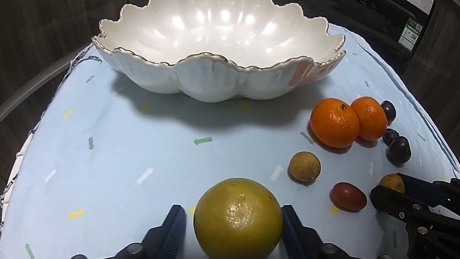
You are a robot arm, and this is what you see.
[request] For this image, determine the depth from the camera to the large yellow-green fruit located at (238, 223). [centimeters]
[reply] 9 centimeters
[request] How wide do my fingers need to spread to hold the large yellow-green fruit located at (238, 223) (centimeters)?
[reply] 5 centimeters
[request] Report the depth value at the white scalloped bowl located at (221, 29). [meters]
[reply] 0.28 meters
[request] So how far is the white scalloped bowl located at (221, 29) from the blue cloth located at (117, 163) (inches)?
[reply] 10 inches
